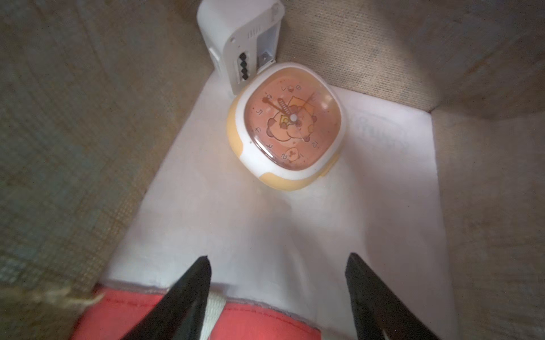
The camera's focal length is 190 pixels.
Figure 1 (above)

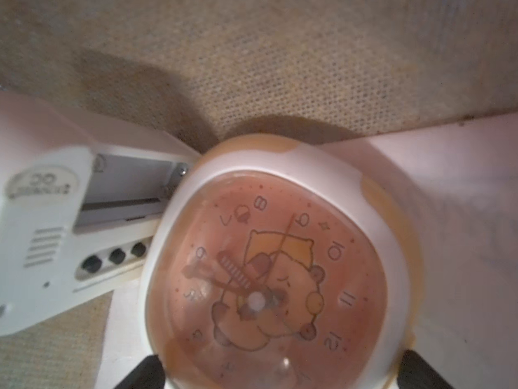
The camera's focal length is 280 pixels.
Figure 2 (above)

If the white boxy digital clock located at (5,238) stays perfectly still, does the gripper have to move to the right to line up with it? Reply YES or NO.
NO
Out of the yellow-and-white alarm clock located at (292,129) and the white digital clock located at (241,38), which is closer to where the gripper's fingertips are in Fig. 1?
the yellow-and-white alarm clock
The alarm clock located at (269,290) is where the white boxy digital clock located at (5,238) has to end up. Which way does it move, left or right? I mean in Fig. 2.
right
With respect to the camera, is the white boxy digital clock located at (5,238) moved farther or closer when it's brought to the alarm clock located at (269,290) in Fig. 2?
farther
